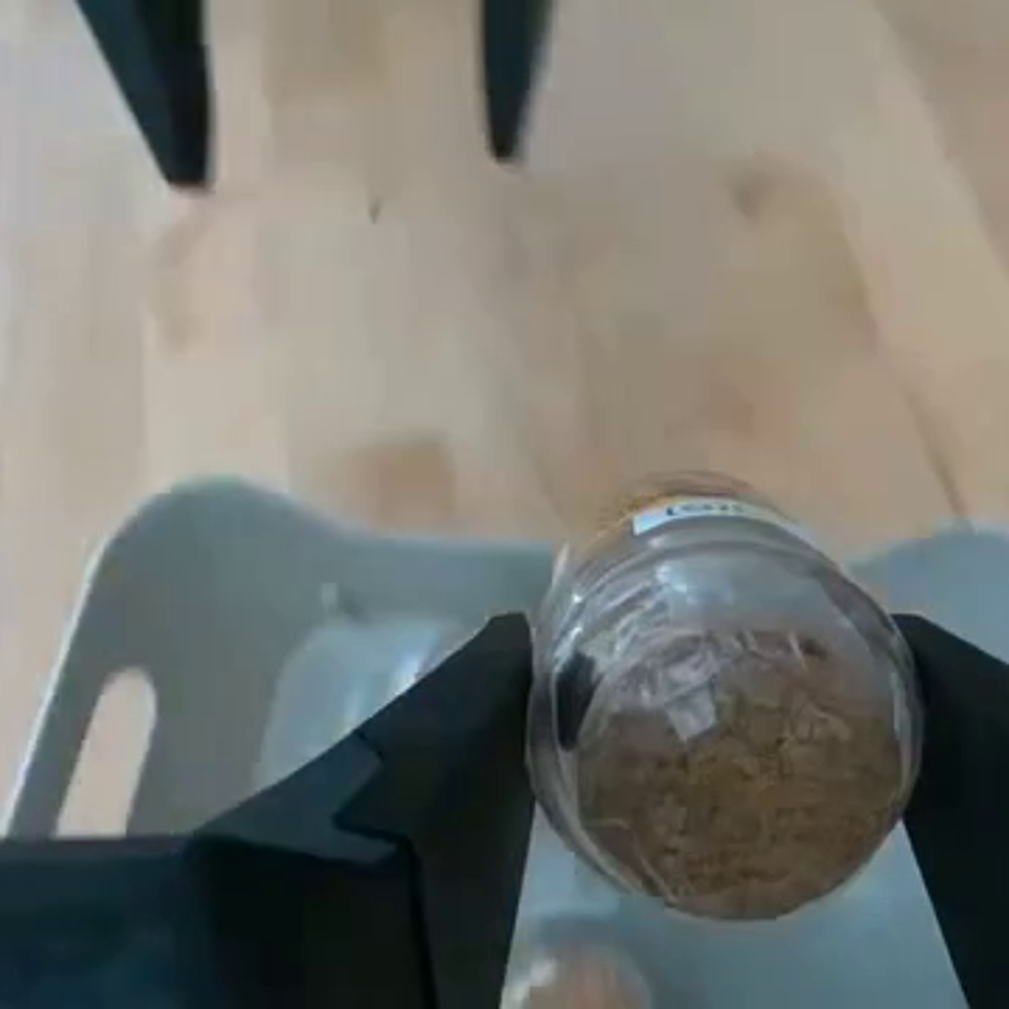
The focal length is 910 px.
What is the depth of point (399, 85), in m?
0.341
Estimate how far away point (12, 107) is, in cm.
34.7
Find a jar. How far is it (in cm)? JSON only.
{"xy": [721, 716], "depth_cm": 8.0}
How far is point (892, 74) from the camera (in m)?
0.332
